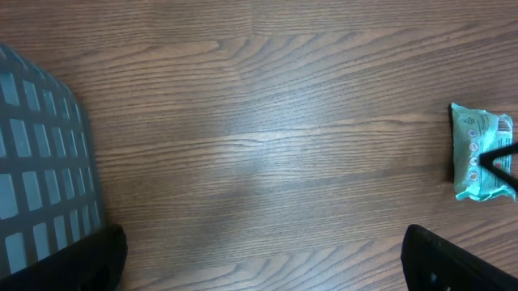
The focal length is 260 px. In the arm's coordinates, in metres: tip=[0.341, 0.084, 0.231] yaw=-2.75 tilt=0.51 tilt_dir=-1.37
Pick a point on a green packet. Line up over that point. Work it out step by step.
Green packet: at (482, 129)
Where the gripper would land: (238, 181)
Offset right in the picture ≈ 0.311 m
Offset up in the picture ≈ 0.070 m
Picture right, in the arm's axes = (cos(yaw), sin(yaw)) = (cos(-2.75), sin(-2.75)) = (-0.924, -0.382)
Picture up, in the arm's axes = (-sin(yaw), cos(yaw)) = (0.382, -0.924)
Move = offset right × picture right + offset up × picture up = 0.311 × (-0.924, -0.382) + 0.070 × (0.382, -0.924) = (-0.261, -0.183) m
New position = tip + move = (0.341, 0.084) + (-0.261, -0.183) = (0.080, -0.099) m
Distance to move = √((-0.261)² + (-0.183)²) = 0.319 m
Already lined up (within 0.02 m)? 0.319 ≥ 0.02, so no
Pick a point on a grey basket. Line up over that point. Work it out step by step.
Grey basket: at (51, 198)
Where the gripper would land: (238, 181)
Offset right in the picture ≈ -0.145 m
Offset up in the picture ≈ -0.003 m
Picture right, in the arm's axes = (cos(yaw), sin(yaw)) = (cos(-2.75), sin(-2.75)) = (-0.924, -0.382)
Picture up, in the arm's axes = (-sin(yaw), cos(yaw)) = (0.382, -0.924)
Move = offset right × picture right + offset up × picture up = -0.145 × (-0.924, -0.382) + (-0.003) × (0.382, -0.924) = (0.133, 0.058) m
New position = tip + move = (0.341, 0.084) + (0.133, 0.058) = (0.474, 0.142) m
Distance to move = √(0.133² + 0.058²) = 0.145 m
Already lined up (within 0.02 m)? 0.145 ≥ 0.02, so no
